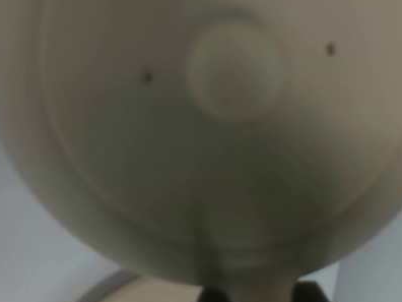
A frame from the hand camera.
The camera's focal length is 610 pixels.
Let me know the depth of the spot at pixel (393, 296). [millimeters] Answer: 478
the spot at pixel (20, 194) vs the spot at pixel (84, 296), which is further away Answer: spot at pixel (84, 296)
Report the depth value at the spot at pixel (1, 288). [millimeters] Answer: 239
